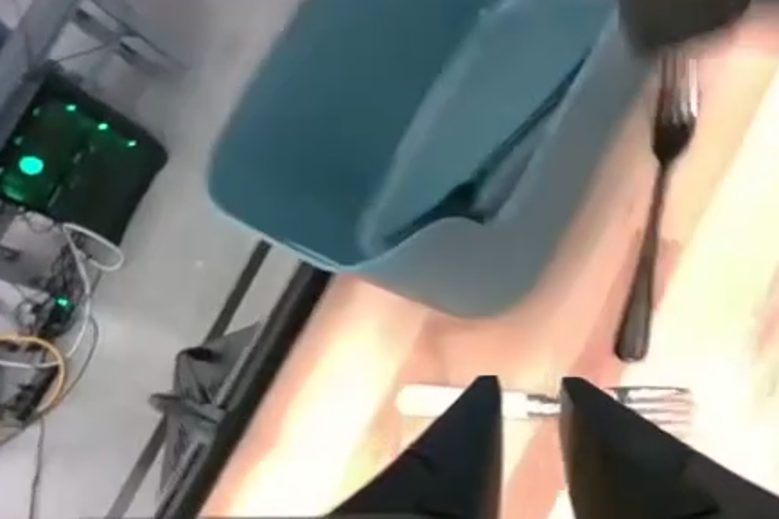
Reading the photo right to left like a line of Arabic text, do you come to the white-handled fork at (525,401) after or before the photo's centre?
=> Before.
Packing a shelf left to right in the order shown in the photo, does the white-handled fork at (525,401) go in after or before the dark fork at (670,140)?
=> Before.
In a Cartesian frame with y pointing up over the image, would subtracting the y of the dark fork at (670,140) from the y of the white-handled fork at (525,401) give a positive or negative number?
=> Negative.
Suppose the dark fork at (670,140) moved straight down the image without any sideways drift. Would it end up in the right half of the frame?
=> Yes.
